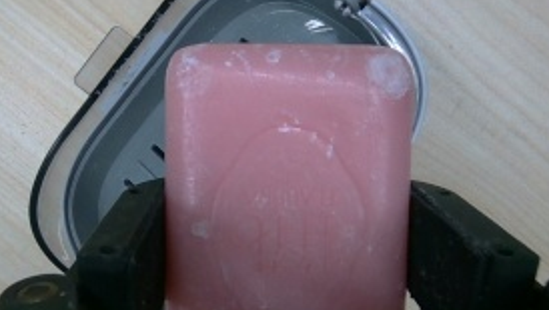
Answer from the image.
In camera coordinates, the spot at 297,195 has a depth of 8.5 cm.
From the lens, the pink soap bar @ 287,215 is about 8.5 cm away.
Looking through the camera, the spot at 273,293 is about 8.5 cm away.
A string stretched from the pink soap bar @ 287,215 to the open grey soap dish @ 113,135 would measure 9.3 cm.
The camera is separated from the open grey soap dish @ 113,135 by 15.3 cm.
